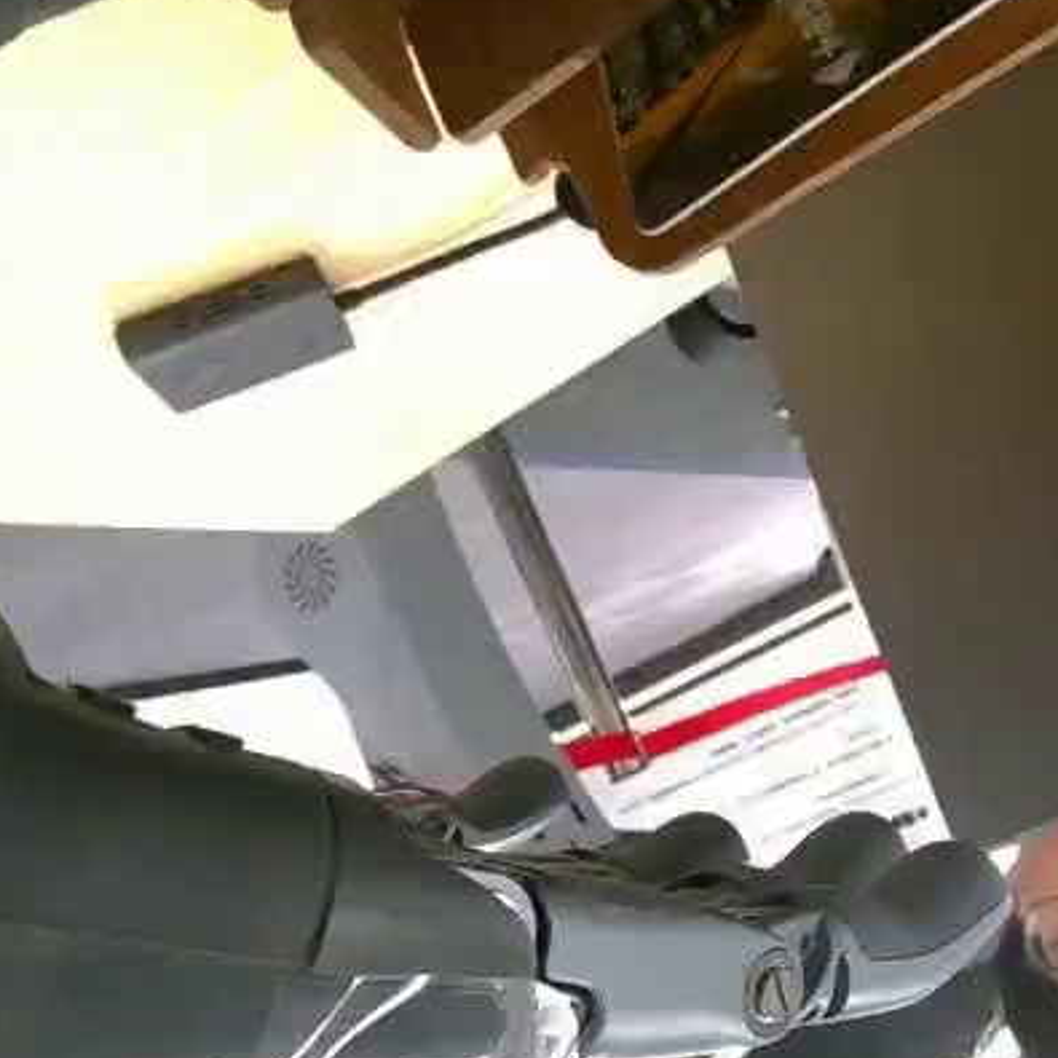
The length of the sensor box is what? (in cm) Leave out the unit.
6.9
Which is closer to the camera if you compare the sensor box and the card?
card
